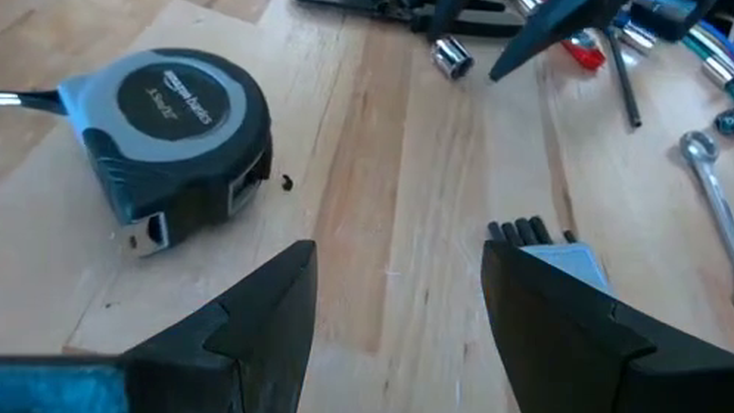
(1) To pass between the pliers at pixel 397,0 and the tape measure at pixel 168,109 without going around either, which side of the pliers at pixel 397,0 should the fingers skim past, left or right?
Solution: Left.
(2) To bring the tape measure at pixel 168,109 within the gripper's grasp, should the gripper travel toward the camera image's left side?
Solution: Yes.
